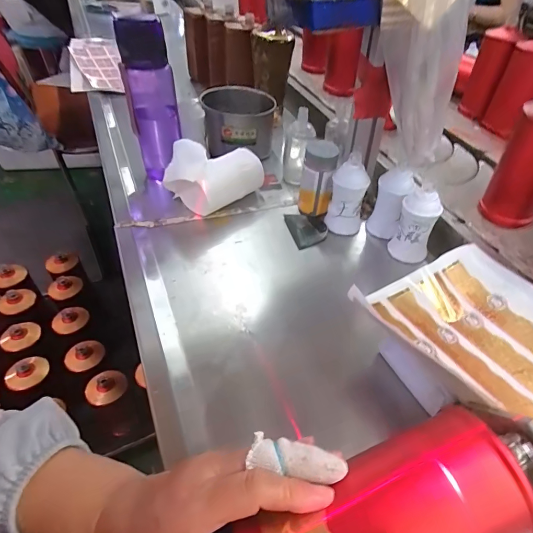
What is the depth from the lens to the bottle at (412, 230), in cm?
55.6
